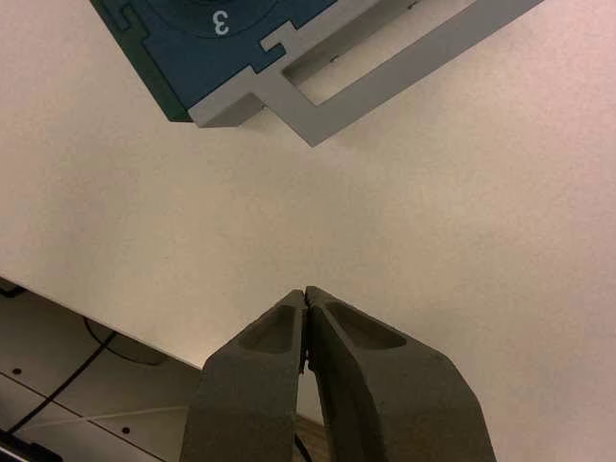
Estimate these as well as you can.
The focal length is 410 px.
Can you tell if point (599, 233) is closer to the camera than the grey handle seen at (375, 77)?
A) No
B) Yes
A
